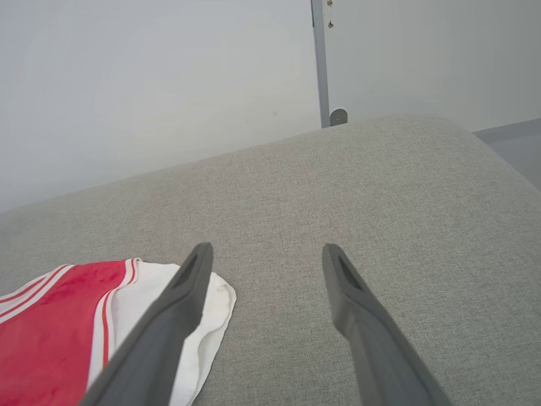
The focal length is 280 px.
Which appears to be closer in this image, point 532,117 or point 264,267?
point 264,267

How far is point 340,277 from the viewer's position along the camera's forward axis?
3.72 inches

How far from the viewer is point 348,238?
0.934 feet

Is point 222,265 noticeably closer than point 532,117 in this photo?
Yes

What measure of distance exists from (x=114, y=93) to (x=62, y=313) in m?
0.440

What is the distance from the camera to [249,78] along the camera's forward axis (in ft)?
1.832

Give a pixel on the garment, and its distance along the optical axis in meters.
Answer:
(17, 326), 0.250 meters

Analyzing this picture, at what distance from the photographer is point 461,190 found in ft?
1.021

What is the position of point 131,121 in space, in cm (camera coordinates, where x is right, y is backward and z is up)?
(-29.0, -57.7, 17.0)

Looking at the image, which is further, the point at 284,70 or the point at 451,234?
the point at 284,70

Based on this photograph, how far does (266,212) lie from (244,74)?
1.145 feet

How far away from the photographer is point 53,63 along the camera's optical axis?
0.487 meters

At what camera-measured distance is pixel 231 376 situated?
0.217 metres

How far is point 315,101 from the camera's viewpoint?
60.7 cm

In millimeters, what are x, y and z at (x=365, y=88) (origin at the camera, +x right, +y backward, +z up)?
(225, -666, 270)

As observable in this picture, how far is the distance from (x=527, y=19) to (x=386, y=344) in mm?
885

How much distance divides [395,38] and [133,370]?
0.731m

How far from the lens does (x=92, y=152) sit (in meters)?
0.608
